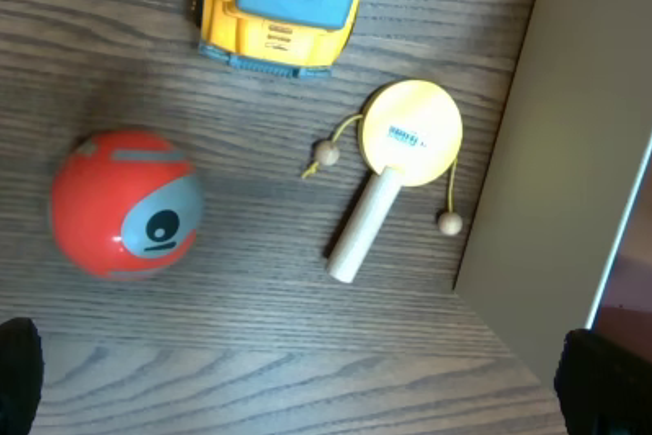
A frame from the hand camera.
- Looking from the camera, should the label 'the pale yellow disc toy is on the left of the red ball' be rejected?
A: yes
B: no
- A
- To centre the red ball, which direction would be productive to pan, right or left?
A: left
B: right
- A
